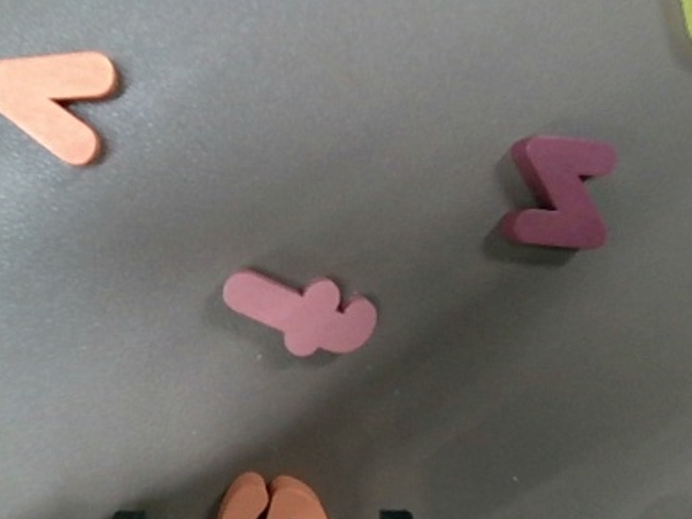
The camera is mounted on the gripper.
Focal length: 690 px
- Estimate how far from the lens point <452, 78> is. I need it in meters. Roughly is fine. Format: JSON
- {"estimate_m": 0.16}
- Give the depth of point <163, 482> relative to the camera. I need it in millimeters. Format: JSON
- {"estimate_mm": 151}
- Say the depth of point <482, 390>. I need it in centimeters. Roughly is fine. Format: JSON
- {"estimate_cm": 16}
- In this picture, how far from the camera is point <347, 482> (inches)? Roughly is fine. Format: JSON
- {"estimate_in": 6}
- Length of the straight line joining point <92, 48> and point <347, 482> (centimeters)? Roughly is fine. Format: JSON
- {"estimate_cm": 11}
